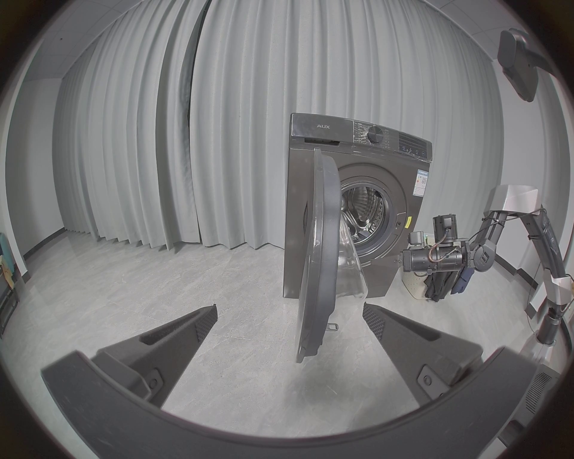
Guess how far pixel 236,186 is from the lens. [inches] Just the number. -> 42.4
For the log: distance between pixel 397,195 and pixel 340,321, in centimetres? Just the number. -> 62.6
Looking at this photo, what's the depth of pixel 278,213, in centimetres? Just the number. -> 112.3
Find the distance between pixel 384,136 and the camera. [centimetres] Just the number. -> 44.7
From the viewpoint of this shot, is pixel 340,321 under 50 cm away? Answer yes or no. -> no
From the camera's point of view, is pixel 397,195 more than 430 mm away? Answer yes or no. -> yes
